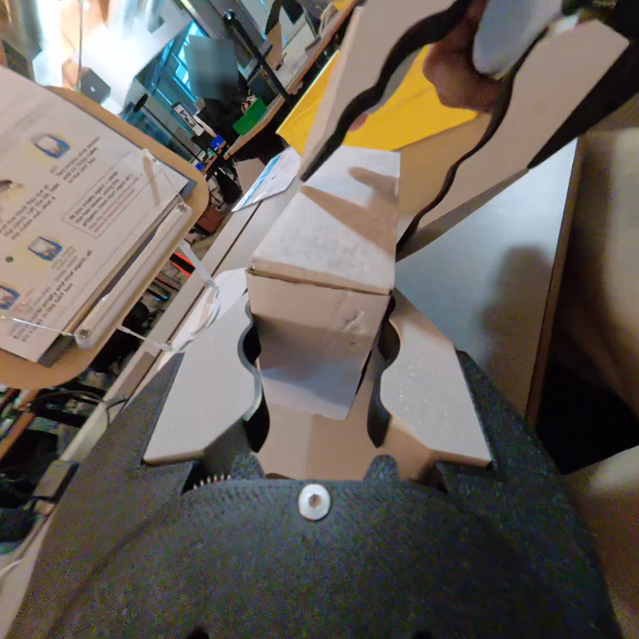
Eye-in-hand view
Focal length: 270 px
the printed sheet located at <52, 214>-pixel <250, 149> closer to camera = the printed sheet located at <52, 214>
range to pixel <507, 394> = 0.146m
farthest of the yellow plastic bin located at <397, 117> and the box located at <325, 263> = the yellow plastic bin
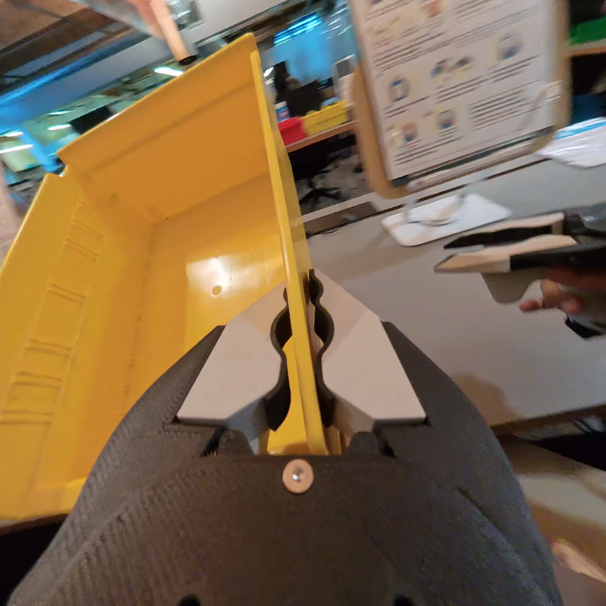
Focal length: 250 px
the empty yellow plastic storage bin located at <131, 269>-the wooden board located at <452, 85> closer to camera = the empty yellow plastic storage bin
range to the white stand located at <446, 219> = 0.582m
farthest of pixel <227, 127> and pixel <490, 91> = pixel <490, 91>
